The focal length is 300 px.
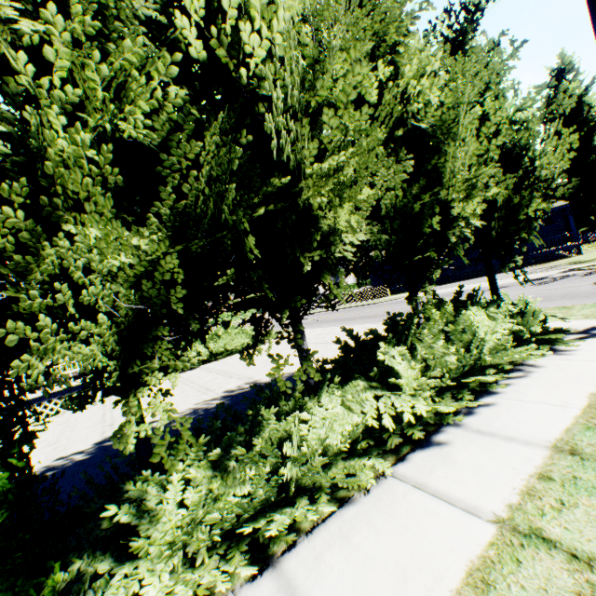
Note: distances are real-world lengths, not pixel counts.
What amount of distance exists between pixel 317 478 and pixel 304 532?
46 cm

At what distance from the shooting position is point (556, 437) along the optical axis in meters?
3.17

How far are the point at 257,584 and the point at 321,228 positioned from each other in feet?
10.1

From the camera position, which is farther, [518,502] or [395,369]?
[395,369]

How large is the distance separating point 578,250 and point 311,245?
1254 inches

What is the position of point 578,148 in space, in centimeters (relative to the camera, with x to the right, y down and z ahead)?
(3854, -2052, 4091)

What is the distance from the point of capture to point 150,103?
2.41m

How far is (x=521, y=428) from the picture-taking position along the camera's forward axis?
346cm

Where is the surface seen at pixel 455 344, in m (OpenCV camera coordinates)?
(2.67, 0.78, 5.04)

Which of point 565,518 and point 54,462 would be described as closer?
point 565,518

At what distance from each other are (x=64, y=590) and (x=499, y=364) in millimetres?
5900

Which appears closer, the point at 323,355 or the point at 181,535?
the point at 181,535

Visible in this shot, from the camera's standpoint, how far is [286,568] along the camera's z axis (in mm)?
2408

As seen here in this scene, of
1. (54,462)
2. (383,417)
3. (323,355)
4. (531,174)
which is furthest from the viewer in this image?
(323,355)

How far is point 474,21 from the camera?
592 centimetres

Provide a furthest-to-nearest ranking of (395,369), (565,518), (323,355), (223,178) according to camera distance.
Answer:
(323,355), (395,369), (565,518), (223,178)

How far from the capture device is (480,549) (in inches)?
85.4

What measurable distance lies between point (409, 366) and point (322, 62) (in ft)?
12.5

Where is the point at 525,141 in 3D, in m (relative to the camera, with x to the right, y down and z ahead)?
(4.33, -2.99, 5.67)

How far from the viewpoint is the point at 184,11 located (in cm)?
312

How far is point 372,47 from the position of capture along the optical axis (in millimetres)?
4574

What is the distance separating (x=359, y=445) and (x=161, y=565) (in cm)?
220

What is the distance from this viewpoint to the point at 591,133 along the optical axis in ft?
128
